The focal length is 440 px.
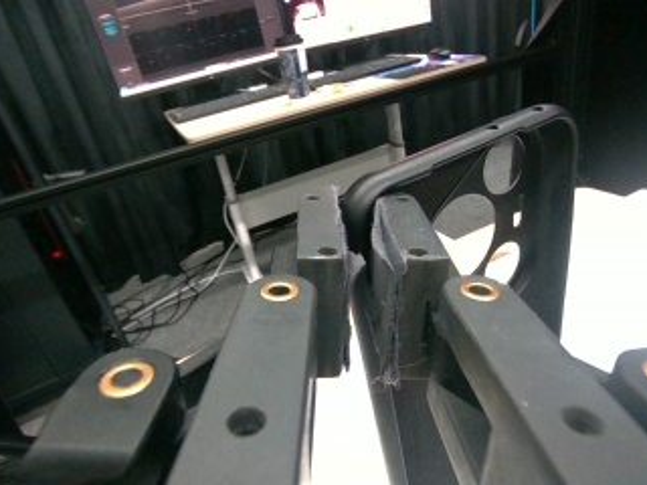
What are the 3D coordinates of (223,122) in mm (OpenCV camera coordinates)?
(-290, -349, 1271)

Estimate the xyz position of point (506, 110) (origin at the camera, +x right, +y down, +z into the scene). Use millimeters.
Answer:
(1095, -793, 2612)

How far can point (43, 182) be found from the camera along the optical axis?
4.098 ft

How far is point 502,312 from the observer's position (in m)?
0.072

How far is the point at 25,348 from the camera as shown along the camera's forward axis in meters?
1.308

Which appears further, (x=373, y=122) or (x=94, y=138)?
(x=373, y=122)

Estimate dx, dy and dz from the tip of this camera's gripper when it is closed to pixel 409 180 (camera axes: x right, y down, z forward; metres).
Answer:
(0.015, -0.020, 0.016)

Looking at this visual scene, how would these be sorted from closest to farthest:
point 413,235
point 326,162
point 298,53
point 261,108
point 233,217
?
1. point 413,235
2. point 298,53
3. point 261,108
4. point 233,217
5. point 326,162

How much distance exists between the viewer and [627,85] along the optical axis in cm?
126.5

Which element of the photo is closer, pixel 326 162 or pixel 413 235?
pixel 413 235

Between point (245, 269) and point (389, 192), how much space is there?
1.935m

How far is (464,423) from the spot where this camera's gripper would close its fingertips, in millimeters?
49

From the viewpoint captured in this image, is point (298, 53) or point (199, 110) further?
point (199, 110)

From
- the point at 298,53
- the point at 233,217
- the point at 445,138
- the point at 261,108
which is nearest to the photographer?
the point at 298,53

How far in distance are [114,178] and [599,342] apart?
95.2 centimetres

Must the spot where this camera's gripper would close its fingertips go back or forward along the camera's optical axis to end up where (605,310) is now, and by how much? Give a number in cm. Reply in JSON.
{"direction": "forward", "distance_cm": 31.9}

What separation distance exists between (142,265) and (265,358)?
7.151 ft

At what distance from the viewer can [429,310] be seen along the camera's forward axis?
0.087 meters

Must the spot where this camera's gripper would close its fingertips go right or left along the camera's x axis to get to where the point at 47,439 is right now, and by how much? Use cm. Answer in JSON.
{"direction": "left", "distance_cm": 4.3}

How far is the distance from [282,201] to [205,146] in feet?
2.703

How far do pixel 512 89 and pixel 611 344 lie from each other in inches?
100.03

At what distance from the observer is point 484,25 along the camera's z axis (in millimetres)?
2288

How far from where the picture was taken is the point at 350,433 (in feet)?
1.179

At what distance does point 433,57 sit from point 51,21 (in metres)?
1.406

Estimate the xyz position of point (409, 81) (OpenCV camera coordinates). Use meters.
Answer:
(0.252, -0.472, 1.285)

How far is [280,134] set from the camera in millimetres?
1104

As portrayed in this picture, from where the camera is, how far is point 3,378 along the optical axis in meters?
1.296
